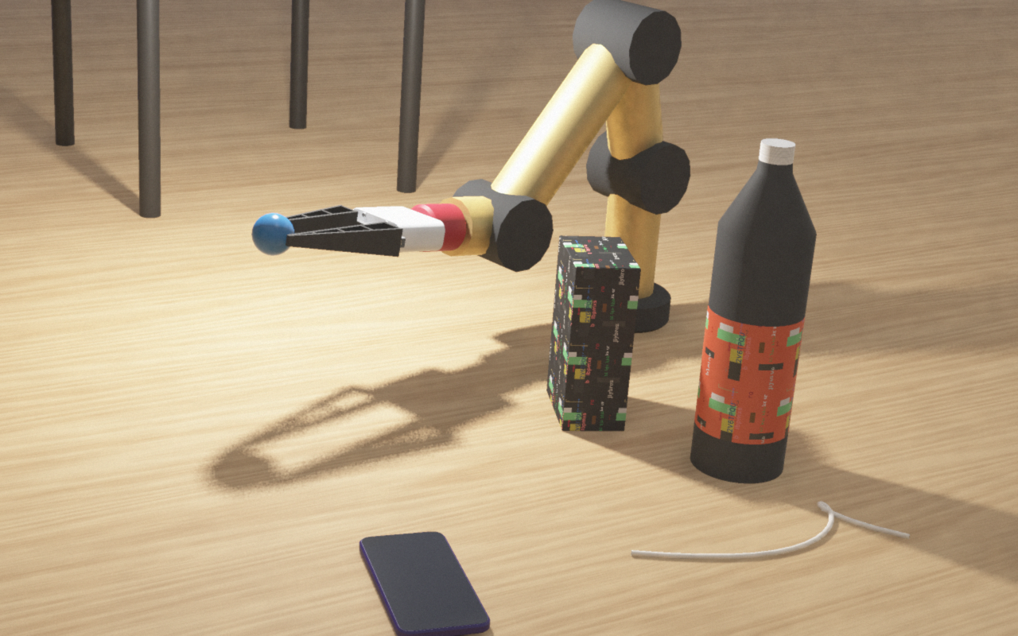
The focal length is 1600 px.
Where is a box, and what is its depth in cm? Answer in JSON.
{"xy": [592, 332], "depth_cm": 151.6}
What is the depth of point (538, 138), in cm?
168.8
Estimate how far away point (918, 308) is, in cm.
196.4
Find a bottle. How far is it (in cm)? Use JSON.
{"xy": [755, 324], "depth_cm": 141.4}
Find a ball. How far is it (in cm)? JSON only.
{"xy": [271, 234], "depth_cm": 147.1}
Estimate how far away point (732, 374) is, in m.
1.436
